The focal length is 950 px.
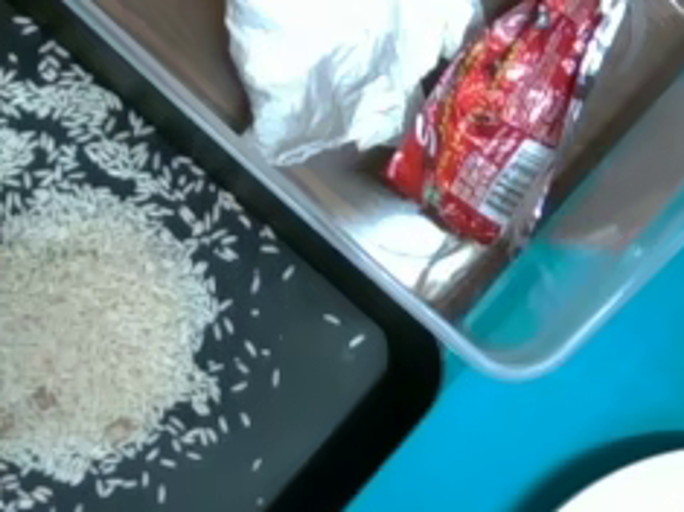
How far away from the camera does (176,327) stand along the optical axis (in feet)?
1.16

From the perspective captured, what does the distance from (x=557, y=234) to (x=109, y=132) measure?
16.9 centimetres

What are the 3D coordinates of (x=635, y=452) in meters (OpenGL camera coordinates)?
(0.116, -0.079, -0.389)

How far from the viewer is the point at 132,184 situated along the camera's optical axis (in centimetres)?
35.3

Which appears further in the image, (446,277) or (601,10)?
(446,277)

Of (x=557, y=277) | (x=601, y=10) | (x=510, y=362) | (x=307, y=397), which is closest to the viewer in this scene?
(x=510, y=362)

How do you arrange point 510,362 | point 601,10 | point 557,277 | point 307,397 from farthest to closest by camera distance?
point 307,397 → point 601,10 → point 557,277 → point 510,362

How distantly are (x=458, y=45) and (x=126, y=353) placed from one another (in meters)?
0.17

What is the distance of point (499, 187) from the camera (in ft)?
1.15

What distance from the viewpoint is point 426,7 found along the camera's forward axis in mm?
328

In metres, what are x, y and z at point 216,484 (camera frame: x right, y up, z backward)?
(-0.049, -0.088, -0.360)

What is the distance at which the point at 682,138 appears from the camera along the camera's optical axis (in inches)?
12.89

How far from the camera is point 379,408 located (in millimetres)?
368

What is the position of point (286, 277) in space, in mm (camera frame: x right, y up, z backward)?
(-22, -8, -363)

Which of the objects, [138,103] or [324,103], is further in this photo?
[138,103]

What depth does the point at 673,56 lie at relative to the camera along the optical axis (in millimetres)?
383

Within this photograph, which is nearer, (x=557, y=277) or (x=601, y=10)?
(x=557, y=277)

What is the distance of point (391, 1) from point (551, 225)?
0.347 feet

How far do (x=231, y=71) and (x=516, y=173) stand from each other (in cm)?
11.3

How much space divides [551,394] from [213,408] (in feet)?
0.44

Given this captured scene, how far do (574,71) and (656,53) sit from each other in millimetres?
60

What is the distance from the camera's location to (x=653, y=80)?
15.05 inches

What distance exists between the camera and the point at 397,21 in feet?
1.07
